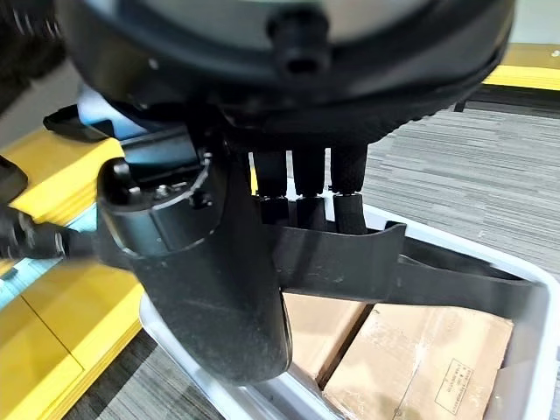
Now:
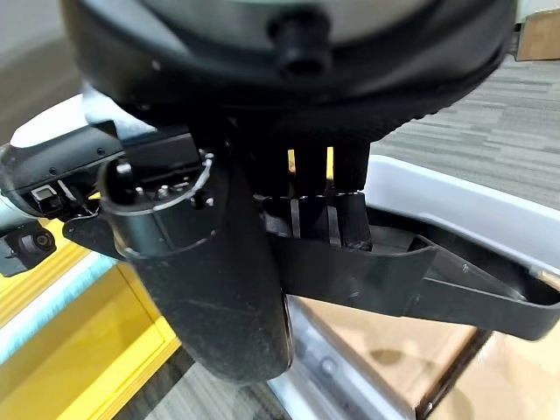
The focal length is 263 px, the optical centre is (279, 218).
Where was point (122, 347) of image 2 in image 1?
[35, 382]
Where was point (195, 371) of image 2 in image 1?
[122, 398]
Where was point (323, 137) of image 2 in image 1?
on the gripper
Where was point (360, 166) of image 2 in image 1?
on the gripper
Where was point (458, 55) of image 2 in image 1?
on the gripper
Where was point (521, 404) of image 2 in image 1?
[389, 361]
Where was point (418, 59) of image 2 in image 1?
on the gripper
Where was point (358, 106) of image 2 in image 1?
on the gripper
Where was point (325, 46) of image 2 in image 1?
on the gripper
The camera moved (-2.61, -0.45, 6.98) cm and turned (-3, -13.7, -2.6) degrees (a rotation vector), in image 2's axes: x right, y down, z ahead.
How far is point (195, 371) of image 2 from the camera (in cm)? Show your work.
Match in image 1: (122, 398)
Lens distortion: small
Without the rotation = (122, 398) rotated by (3, 13.7, 2.6) degrees = (195, 357)
Disparity in y = 357 - 371 = -14 px
Pixels from centre = 357 - 218 = 139 px
Depth = (focal length * move down - pixels from centre * move ahead) / disparity = (263 * (-0.45) - 139 * 6.98) / (-14) = (-118.35 - 970.22) / (-14) = -1088.57 / (-14) = 77.8 cm
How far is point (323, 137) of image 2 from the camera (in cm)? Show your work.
Match in image 1: it moves with the camera, so can't triangulate
Depth by eye: about 7.5 cm
